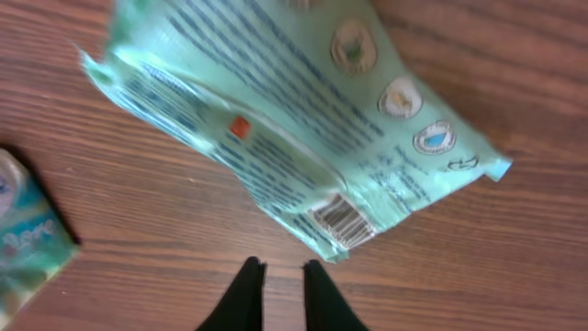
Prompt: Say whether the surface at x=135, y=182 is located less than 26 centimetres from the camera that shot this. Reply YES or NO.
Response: YES

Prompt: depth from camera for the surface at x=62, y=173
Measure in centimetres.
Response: 14.2 centimetres

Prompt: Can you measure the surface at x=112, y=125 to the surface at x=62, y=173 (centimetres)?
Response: 4.5 centimetres

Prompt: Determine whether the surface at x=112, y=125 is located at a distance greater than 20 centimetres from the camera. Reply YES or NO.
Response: NO

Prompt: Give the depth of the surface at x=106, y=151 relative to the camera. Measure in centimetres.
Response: 13.2 centimetres

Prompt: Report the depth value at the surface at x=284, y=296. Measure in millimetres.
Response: 184 millimetres

